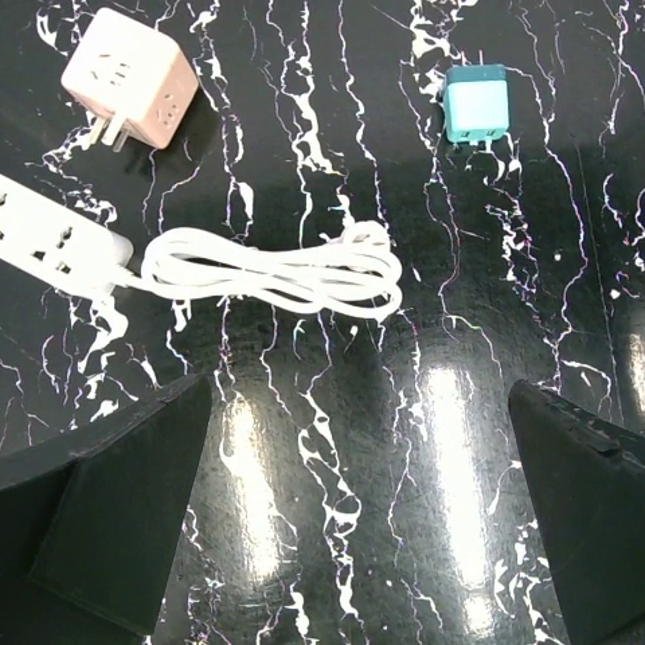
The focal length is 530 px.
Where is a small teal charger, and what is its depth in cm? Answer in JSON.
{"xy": [477, 88], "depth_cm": 35.5}
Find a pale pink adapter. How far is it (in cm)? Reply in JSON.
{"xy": [128, 73], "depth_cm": 32.2}
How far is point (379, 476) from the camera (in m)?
0.363
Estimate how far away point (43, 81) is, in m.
0.377
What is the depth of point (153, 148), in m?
0.375
